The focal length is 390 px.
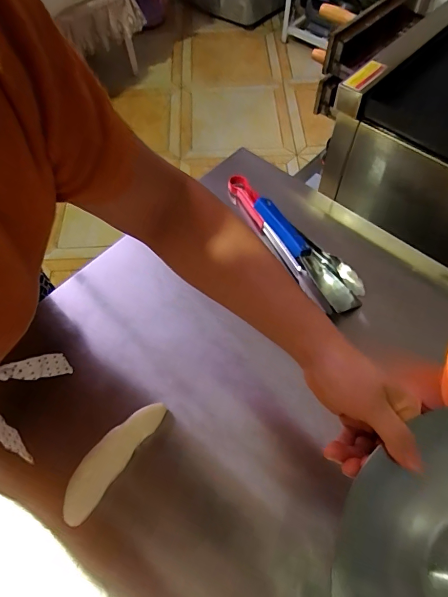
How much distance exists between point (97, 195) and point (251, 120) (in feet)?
5.829

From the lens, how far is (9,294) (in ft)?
0.962

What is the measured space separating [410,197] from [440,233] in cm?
7.6

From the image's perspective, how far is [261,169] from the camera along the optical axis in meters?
0.733

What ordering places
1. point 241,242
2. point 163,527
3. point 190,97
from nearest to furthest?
point 241,242 < point 163,527 < point 190,97

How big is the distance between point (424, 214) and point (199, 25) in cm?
215.3

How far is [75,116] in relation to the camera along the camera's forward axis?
0.842 feet

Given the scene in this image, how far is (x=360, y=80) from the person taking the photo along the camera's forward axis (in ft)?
1.973

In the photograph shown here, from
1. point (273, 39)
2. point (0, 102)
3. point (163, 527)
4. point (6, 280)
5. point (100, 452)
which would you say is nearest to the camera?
point (0, 102)

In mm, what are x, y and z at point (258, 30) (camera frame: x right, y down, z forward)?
(194, -1514, 2189)

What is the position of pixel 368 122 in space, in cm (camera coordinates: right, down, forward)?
(22.2, -27.1, 59.6)

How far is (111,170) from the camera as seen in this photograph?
32.8 centimetres

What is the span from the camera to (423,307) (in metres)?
0.726

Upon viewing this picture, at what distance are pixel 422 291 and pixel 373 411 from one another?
494 mm

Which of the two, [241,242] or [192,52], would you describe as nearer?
[241,242]

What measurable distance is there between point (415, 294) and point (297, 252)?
0.294 m

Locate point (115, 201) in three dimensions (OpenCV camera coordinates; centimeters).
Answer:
(-9.8, -8.8, 35.0)

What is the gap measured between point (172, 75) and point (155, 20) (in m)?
0.388

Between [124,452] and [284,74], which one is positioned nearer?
[124,452]

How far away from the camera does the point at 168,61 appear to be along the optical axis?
2.130 meters

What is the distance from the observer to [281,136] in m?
1.870

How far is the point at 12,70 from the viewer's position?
20.6 centimetres
